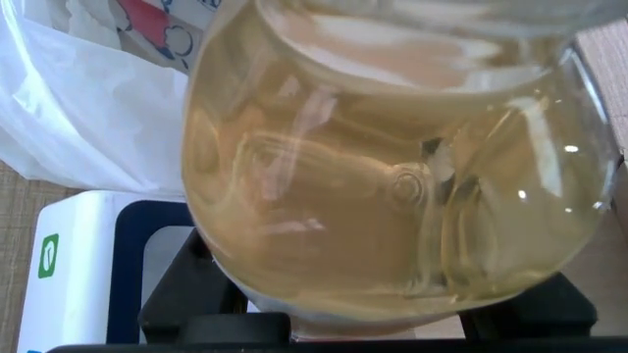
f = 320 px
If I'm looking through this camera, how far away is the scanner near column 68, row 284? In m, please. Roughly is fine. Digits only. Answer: 0.12
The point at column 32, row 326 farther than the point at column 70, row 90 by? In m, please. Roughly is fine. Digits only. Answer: 0.02
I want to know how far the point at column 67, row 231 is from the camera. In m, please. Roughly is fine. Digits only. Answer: 0.13
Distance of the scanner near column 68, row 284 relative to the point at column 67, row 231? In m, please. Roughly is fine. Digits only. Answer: 0.02
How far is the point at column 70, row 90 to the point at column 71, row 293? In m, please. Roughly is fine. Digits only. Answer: 0.08
